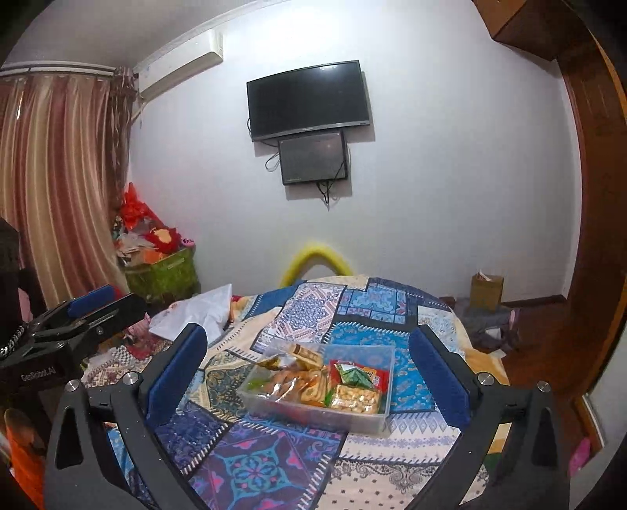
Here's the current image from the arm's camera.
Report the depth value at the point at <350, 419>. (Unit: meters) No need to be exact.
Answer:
~0.30 m
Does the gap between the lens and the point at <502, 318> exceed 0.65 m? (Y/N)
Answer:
Y
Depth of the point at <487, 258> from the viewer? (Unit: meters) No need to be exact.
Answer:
~1.29 m
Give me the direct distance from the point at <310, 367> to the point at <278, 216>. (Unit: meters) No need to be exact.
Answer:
~1.25 m
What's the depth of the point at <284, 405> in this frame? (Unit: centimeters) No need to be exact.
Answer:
~34 cm
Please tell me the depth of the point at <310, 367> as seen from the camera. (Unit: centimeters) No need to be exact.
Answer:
~43 cm
